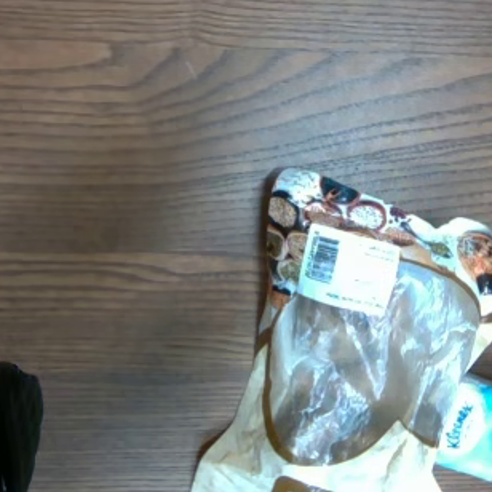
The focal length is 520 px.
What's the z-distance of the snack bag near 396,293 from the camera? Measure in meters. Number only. 0.272
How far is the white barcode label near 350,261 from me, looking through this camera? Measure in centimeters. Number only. 27.1
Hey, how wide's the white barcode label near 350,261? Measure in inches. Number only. 1.9
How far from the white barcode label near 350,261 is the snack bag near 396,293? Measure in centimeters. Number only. 3.0
